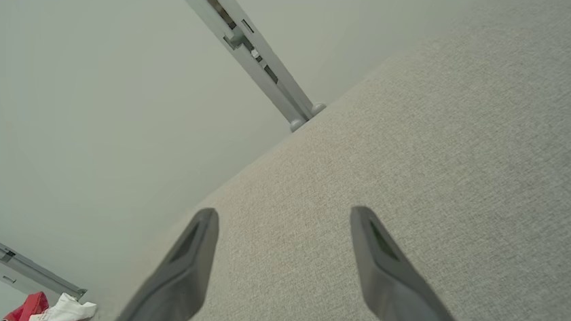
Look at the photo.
how far away is the point at (230,189) from the camera in this shot
I need it in m. 0.510 metres.
Work out whether the point at (341,274) or the point at (339,131) is the more distant one. The point at (339,131).
Depth of the point at (39,231) from the viewer (m)? 1.002 metres.
I'd like the distance from the camera to the point at (98,305). I need it in m. 0.525 metres.
